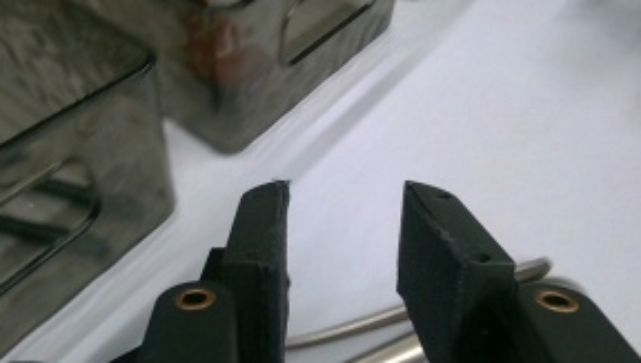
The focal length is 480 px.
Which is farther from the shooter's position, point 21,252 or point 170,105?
point 170,105

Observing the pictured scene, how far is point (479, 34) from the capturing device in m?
0.310

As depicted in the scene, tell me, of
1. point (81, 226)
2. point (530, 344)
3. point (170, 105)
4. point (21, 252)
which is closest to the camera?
point (530, 344)

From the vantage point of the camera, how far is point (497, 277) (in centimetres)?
7.3

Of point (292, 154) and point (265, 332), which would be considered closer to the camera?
point (265, 332)

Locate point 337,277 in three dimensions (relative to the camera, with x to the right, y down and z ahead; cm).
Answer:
(0.6, 3.8, 19.2)

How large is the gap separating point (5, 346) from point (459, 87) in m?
0.244

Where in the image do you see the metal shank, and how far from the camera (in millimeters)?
(354, 328), 178 millimeters

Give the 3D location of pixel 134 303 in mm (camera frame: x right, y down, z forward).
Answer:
(-69, 46, 176)

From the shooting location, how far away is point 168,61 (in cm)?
20.2

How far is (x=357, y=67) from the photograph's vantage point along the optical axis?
27.6cm

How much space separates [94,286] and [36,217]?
0.042 metres

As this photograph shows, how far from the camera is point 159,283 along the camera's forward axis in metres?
0.182

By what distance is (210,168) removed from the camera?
0.220 metres

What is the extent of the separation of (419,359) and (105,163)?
127 mm

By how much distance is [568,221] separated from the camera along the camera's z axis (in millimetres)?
223

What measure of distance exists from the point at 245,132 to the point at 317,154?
35mm

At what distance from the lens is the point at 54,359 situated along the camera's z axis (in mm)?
160
